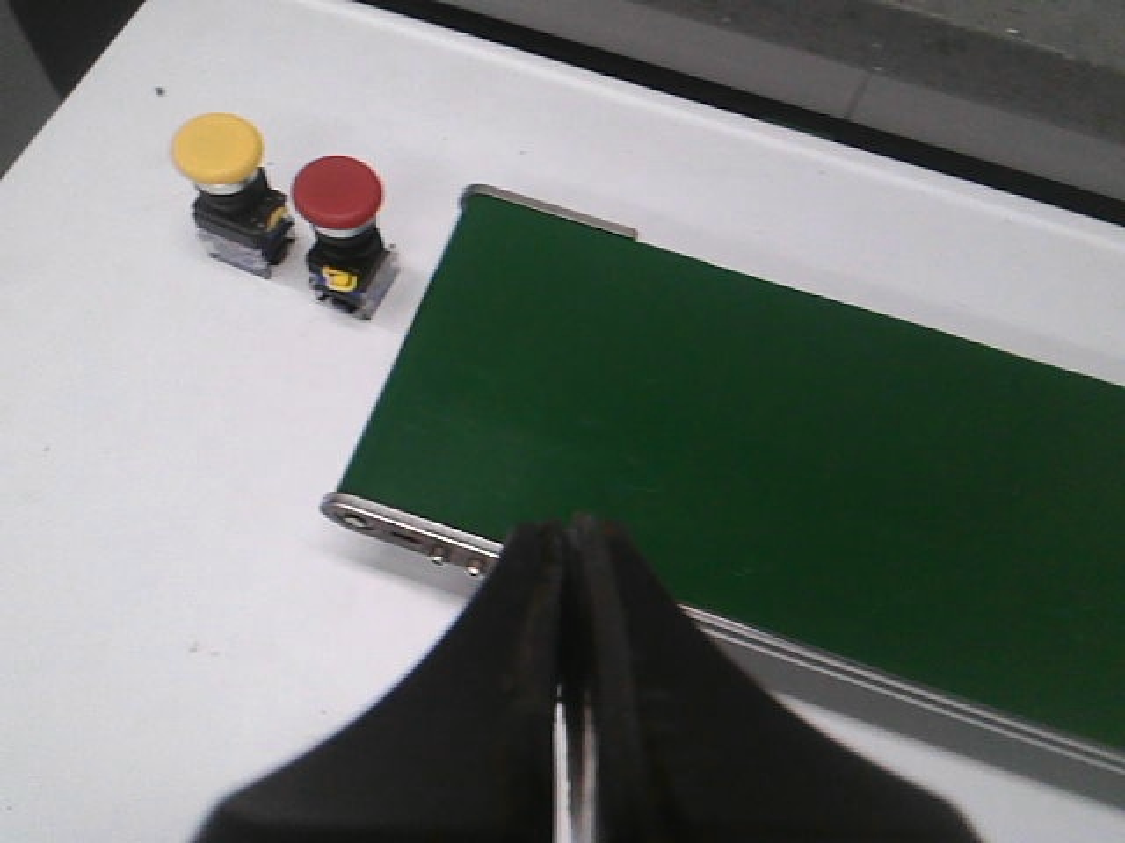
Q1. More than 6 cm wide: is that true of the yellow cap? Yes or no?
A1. no

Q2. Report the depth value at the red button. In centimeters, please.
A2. 36.5

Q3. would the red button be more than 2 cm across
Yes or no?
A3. yes

